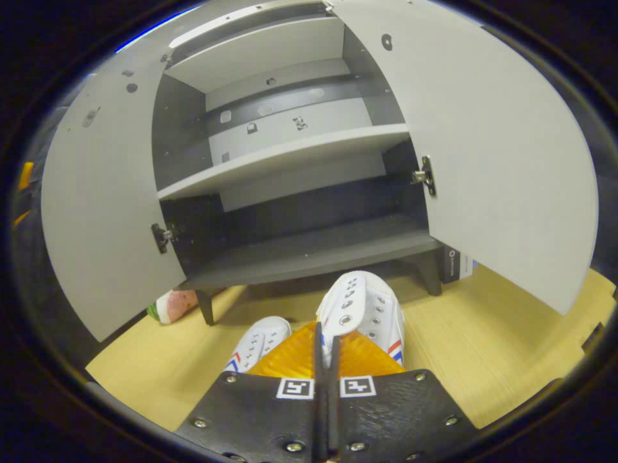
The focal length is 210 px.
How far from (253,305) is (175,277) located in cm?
19.1

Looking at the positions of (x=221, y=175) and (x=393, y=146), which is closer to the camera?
(x=221, y=175)

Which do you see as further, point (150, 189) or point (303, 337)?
point (150, 189)

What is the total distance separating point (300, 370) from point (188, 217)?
17.66 inches

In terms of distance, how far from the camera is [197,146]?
1.712 ft

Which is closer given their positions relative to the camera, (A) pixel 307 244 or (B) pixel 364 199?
(A) pixel 307 244

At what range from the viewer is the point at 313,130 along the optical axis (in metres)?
0.566

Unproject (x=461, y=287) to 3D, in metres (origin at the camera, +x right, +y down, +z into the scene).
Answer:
(0.278, 0.115, 0.290)

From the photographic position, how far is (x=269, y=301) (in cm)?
43.5

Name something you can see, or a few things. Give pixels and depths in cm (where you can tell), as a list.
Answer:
- cabinet (298, 251): 38.0 cm
- small box (458, 263): 31.1 cm
- watermelon-slice toy (172, 305): 38.9 cm
- yellow desk (491, 347)

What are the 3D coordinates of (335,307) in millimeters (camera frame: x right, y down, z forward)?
(19, 66, 146)

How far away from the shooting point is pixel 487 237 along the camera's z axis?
148 millimetres

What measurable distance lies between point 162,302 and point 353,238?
18.36 inches

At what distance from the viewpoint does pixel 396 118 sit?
11.06 inches

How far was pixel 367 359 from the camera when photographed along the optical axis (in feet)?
0.280

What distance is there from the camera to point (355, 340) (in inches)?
4.24

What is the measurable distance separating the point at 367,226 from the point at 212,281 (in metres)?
0.332

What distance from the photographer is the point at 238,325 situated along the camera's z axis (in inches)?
14.11
